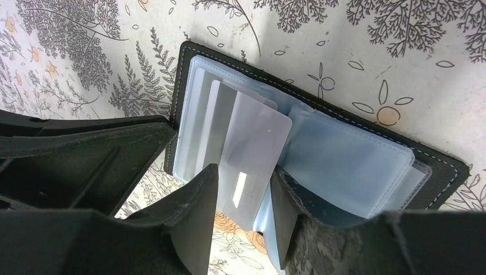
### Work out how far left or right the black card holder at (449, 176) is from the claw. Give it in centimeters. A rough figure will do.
9 centimeters right, more or less.

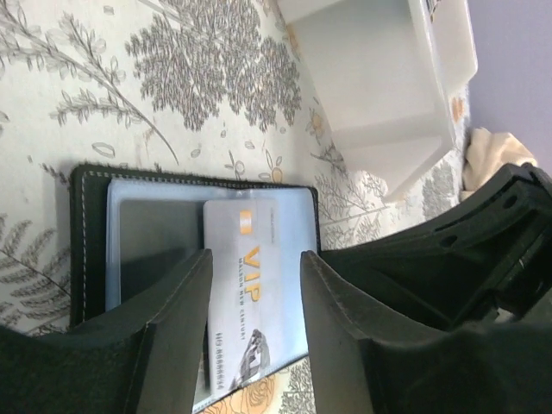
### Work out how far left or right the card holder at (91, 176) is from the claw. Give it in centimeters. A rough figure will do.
5 centimeters left, more or less.

